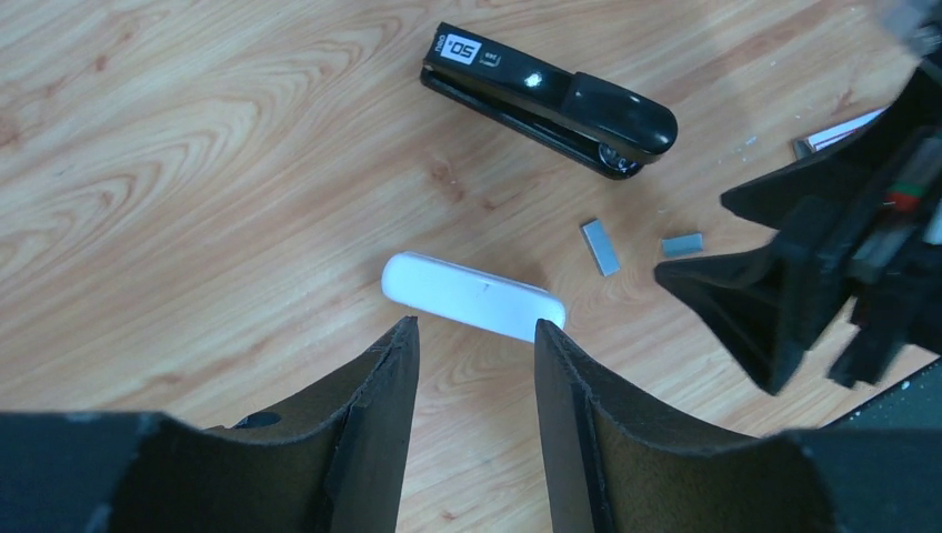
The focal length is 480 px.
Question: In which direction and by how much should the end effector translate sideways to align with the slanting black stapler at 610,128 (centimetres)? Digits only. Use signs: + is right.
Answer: 7.0

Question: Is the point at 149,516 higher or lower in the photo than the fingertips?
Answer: lower

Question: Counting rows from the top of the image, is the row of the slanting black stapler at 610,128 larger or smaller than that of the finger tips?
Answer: smaller

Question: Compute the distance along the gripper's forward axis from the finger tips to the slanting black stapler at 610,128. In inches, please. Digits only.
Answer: 5.4

